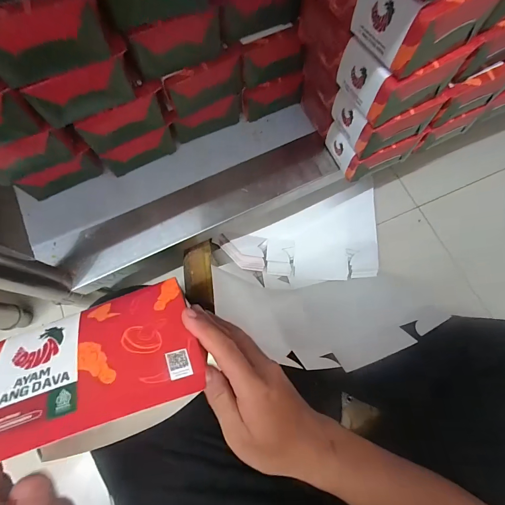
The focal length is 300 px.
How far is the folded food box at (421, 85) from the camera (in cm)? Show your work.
Opposite edges: (343, 52), (468, 56)
Real size ≈ 15.0 cm
Size in pixels = sqrt((468 - 343)^2 + (56 - 52)^2) = 125 px
Depth = focal length * real size / size in pixels = 300 * 15.0 / 125 = 36.0 cm
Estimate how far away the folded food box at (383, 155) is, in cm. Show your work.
Opposite edges: (325, 137), (414, 149)
Real size ≈ 14.2 cm
Size in pixels = sqrt((414 - 325)^2 + (149 - 137)^2) = 90 px
Depth = focal length * real size / size in pixels = 300 * 14.2 / 90 = 47.3 cm
